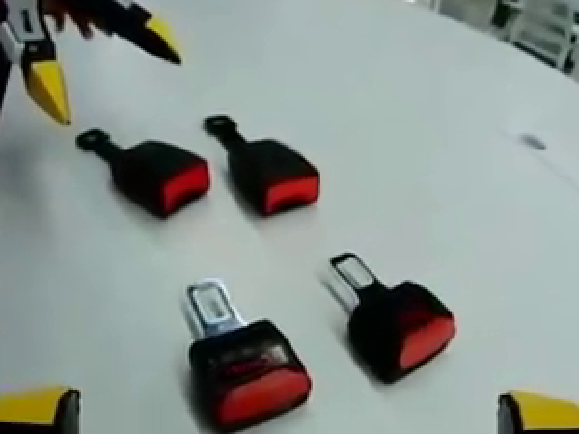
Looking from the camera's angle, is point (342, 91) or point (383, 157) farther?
point (342, 91)

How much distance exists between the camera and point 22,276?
8.97 inches

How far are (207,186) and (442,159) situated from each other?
24.8 cm

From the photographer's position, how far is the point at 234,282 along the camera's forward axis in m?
0.253

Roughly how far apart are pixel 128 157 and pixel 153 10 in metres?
0.630

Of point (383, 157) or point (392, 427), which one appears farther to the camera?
point (383, 157)

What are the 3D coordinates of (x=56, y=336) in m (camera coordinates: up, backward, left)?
(-0.070, -0.201, 0.132)

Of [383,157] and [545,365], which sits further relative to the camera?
[383,157]

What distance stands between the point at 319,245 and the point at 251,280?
5.8cm

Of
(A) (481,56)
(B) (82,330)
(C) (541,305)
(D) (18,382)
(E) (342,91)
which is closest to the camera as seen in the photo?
(D) (18,382)

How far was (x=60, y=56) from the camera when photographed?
20.63 inches

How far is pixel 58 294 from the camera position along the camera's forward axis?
0.224 meters

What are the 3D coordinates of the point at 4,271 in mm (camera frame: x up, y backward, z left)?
(-39, -227, 191)

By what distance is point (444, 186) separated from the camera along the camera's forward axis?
36.8cm

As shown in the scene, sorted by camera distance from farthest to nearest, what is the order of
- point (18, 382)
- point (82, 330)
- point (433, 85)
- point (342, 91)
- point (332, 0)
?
point (332, 0) → point (433, 85) → point (342, 91) → point (82, 330) → point (18, 382)

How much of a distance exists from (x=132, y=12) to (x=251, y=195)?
18.1 centimetres

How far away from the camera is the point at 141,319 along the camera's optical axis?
0.222 meters

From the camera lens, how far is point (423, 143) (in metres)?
0.426

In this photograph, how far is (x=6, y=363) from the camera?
18.0cm

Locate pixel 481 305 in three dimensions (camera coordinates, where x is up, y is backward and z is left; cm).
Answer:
(-6.3, -26.0, -13.4)

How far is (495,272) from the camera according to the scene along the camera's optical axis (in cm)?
28.6

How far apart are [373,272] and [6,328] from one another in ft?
0.786

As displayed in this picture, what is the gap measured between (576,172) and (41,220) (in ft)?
1.947
